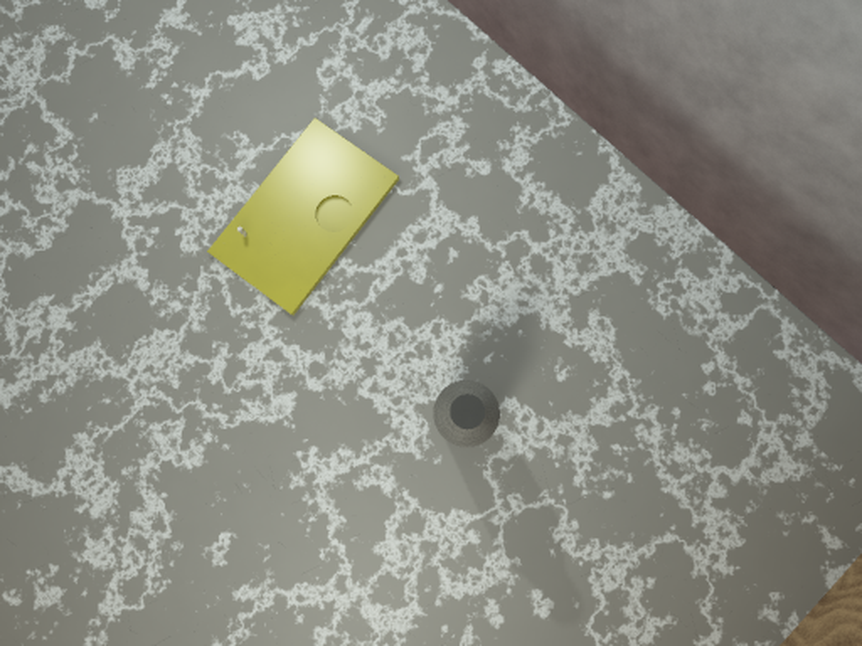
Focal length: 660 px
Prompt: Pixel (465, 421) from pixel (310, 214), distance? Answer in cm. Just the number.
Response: 34.5

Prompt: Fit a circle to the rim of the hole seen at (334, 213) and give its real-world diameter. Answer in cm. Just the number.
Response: 4.5

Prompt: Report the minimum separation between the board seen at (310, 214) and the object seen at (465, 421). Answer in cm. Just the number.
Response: 19.6

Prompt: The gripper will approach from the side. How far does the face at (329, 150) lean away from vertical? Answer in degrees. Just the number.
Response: 90

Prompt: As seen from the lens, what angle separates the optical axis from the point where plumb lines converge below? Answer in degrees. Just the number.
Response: 10

